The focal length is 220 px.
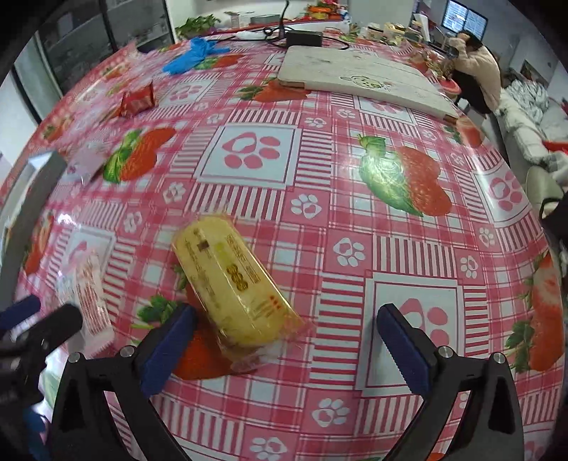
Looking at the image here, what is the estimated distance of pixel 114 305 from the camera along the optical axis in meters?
0.110

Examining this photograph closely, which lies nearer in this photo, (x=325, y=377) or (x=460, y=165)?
(x=325, y=377)

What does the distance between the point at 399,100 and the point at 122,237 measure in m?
0.314

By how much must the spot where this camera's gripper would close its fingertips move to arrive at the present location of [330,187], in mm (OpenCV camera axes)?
(29, -74, 15)

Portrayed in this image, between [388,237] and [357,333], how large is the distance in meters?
0.064

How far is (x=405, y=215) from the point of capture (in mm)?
136

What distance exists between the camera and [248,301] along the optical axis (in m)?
0.101

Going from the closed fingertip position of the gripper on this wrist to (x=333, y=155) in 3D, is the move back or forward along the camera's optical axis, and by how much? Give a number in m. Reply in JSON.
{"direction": "forward", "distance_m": 0.028}

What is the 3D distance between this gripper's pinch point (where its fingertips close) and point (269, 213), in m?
0.057

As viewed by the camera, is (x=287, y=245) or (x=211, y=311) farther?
(x=287, y=245)

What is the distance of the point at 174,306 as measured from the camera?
0.368 ft

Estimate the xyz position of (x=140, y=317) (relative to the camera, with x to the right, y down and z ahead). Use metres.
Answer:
(-0.090, 0.046, 0.108)

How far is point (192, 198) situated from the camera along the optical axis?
5.60 inches

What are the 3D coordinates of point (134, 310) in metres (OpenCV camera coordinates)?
(-0.096, 0.043, 0.110)

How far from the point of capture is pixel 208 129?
174 mm

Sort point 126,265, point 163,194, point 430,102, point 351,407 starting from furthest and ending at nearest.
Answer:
point 430,102, point 163,194, point 126,265, point 351,407

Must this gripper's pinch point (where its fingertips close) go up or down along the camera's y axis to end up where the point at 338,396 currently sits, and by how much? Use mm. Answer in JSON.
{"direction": "down", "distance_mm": 45}

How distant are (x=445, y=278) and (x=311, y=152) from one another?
0.440 ft

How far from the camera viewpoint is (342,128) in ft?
0.570

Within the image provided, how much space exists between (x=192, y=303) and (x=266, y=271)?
47 millimetres

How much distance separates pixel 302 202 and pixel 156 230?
0.336 ft

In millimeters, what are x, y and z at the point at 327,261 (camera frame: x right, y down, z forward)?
(23, 11, 124)

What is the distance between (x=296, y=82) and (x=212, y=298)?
0.236 metres

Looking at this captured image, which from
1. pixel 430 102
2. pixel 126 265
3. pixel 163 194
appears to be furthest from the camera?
pixel 430 102

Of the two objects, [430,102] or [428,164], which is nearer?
[428,164]

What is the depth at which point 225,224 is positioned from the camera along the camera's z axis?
11.9 cm

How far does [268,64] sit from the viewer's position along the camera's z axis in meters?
0.245
